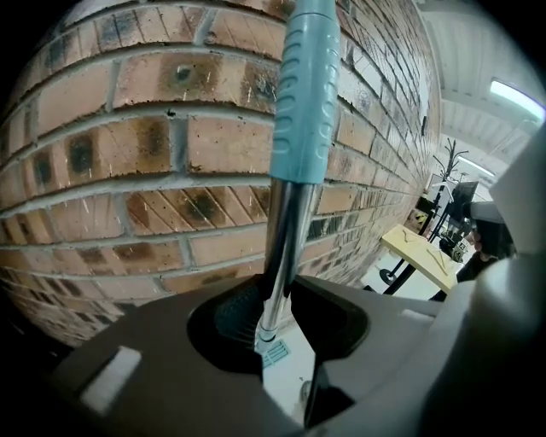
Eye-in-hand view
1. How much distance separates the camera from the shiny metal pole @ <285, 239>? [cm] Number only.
6.5
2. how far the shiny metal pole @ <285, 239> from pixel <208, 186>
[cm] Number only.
9.4
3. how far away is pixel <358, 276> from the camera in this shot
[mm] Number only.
987
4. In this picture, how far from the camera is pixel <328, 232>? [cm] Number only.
27.0
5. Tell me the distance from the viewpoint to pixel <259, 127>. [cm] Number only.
10.9
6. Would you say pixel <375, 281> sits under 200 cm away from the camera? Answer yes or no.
yes
